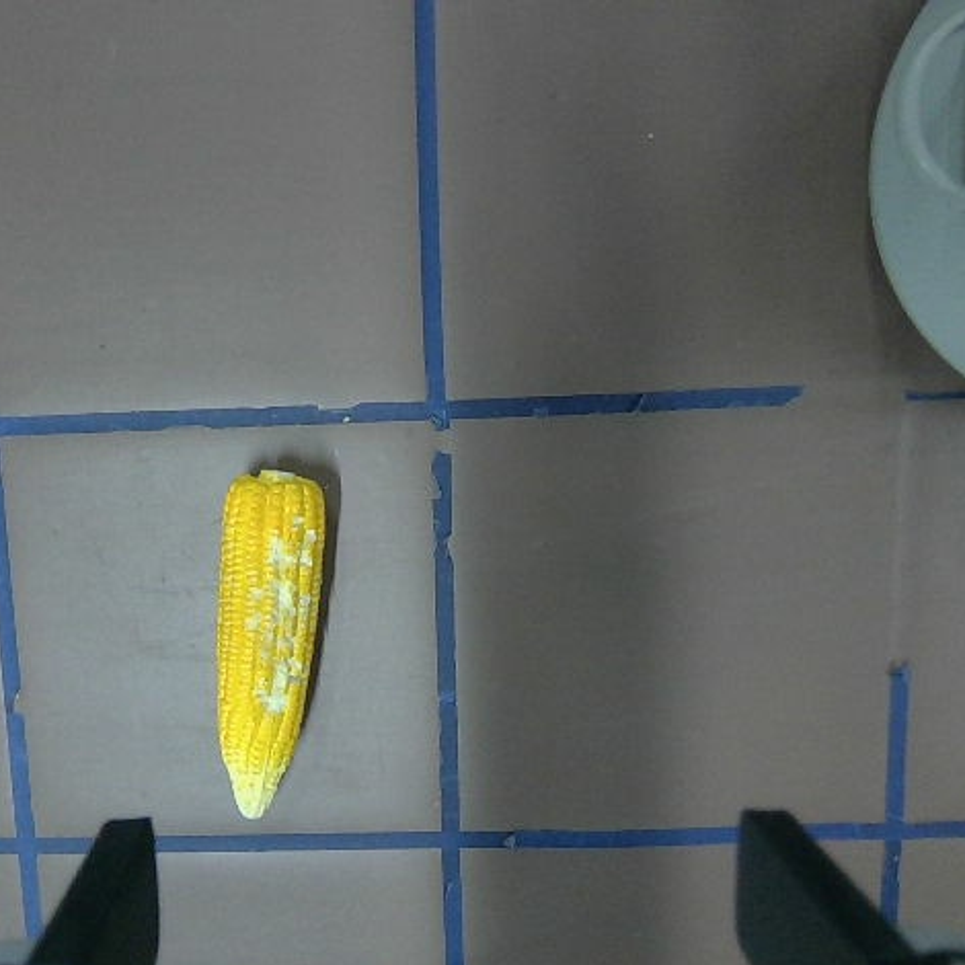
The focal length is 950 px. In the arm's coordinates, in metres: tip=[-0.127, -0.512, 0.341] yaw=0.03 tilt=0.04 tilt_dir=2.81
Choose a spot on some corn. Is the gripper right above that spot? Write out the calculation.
Corn: at (269, 584)
Where the gripper would land: (420, 542)
Gap right in the image ≈ -0.072 m
Gap up in the image ≈ -0.013 m
Image right, in the arm's axes = (cos(yaw), sin(yaw)) = (cos(0.03), sin(0.03)) = (1.000, 0.030)
Image up, in the arm's axes = (-sin(yaw), cos(yaw)) = (-0.030, 1.000)
Move = gap right × image right + gap up × image up = -0.072 × (1.000, 0.030) + (-0.013) × (-0.030, 1.000) = (-0.072, -0.015) m
Target = tip + move = (-0.127, -0.512) + (-0.072, -0.015) = (-0.199, -0.527) m
Length of the move = √((-0.072)² + (-0.015)²) = 0.074 m
Lined up (within 0.02 m)? 0.074 ≥ 0.02, so no
